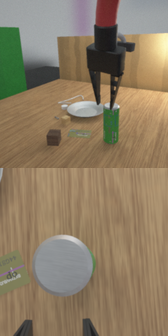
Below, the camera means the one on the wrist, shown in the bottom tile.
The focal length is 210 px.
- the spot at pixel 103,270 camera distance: 30.8 centimetres
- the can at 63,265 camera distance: 17.8 centimetres
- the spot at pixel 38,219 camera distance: 31.9 centimetres
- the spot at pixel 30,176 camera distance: 32.2 centimetres
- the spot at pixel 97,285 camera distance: 30.8 centimetres
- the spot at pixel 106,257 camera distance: 30.9 centimetres
